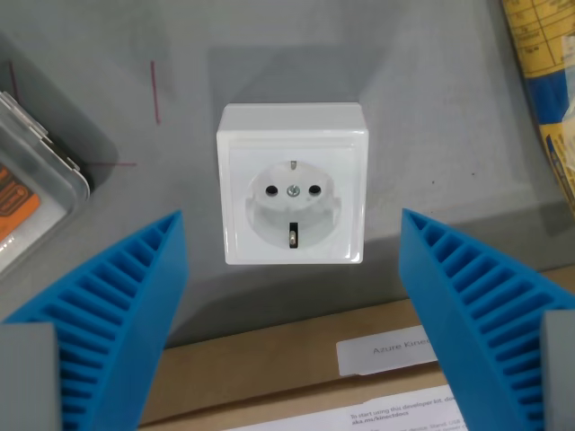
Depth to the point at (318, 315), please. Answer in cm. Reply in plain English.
The point at (318, 315) sits 30.7 centimeters from the camera.

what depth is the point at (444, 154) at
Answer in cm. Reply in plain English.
From the viewpoint of this photo, the point at (444, 154) is 26.7 centimeters away.

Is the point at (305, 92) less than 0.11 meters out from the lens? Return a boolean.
false

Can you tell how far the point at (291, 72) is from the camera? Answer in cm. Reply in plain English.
In camera coordinates, the point at (291, 72) has a depth of 25.0 centimeters.

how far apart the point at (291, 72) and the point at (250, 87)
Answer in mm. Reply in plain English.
Straight-line distance, the point at (291, 72) to the point at (250, 87): 20 millimeters.

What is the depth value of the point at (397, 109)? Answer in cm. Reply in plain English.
Looking through the camera, the point at (397, 109) is about 25.7 centimeters away.

